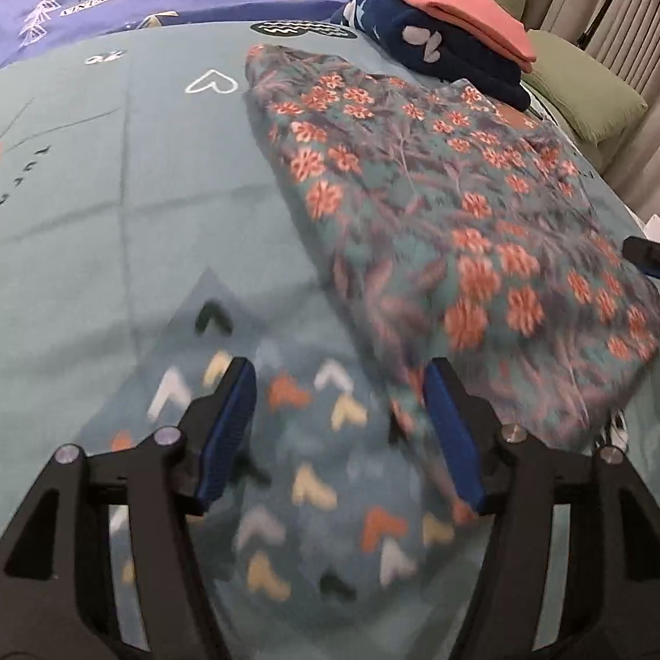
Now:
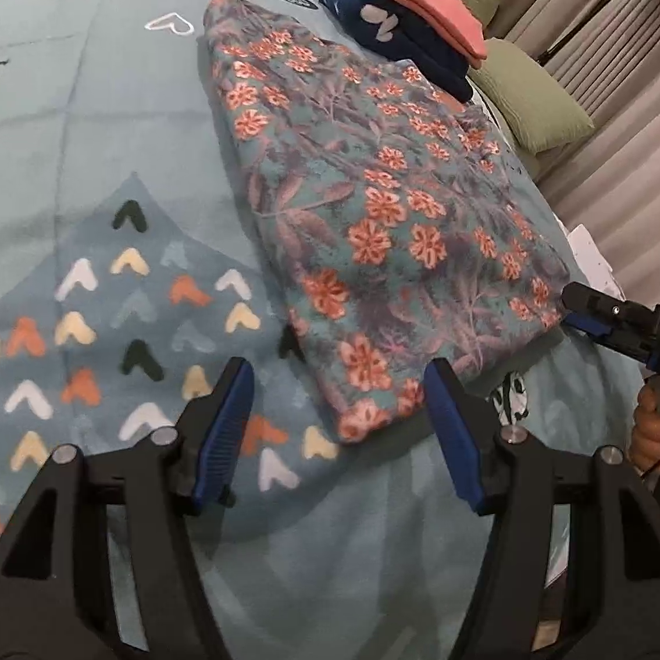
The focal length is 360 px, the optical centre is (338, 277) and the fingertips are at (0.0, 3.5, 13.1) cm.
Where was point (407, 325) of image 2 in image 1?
[511, 398]
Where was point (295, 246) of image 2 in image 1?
[395, 344]
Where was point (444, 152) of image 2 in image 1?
[524, 184]
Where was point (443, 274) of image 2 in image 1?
[541, 337]
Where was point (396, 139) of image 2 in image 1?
[475, 179]
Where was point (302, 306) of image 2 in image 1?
[407, 401]
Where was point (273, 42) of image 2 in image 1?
[325, 89]
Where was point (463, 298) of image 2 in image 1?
[562, 354]
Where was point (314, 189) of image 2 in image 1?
[406, 274]
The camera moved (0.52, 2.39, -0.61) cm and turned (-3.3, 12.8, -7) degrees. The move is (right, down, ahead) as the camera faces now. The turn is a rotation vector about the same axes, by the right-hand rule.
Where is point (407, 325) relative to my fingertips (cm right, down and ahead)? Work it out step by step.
Match in image 1: (511, 398)
Lens distortion: too large to triangulate
Depth by eye ≈ 14.2 cm
Right of the camera = (x − centre x) × depth / focal length = (407 − 338) × 14.2 / 360 = 2.7 cm
Down from the camera = (y − centre y) × depth / focal length = (325 − 277) × 14.2 / 360 = 1.9 cm
From the fingertips = (right, down, depth) − fingertips = (2.7, 1.9, 14.2) − (0.0, 3.5, 13.1) = (2.7, -1.6, 1.1) cm
Would the fingertips close on that exact spot? maybe
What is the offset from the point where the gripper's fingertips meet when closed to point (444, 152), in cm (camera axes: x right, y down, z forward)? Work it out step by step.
Match in image 1: (524, 184)
Lens distortion: significant, but it mostly cancels in the depth
Corrected for the turn = (524, 184) rotated by (3.3, -12.8, 7) degrees = (443, 188)
Disparity in y = 188 − 152 = 36 px
Pixels from centre = 188 − 277 = -89 px
Depth = (focal length × move down − pixels from centre × move ahead) / disparity = (360 × 2.39 − (-89) × (-0.61)) / 36 = (860.4 − 54.29) / 36 = 806.11 / 36 = 22.4 cm
Right of the camera ≈ 7.1 cm
Down from the camera ≈ -8.4 cm
From the fingertips = (right, down, depth) − fingertips = (7.1, -8.4, 22.4) − (0.0, 3.5, 13.1) = (7.1, -11.9, 9.3) cm
Would the fingertips close on that exact spot? no
